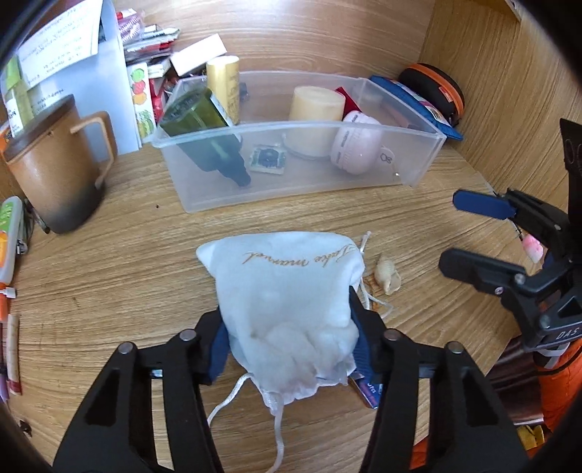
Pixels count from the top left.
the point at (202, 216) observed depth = 173 mm.
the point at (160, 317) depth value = 121 mm.
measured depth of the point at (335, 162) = 174 mm.
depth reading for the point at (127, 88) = 159 mm.
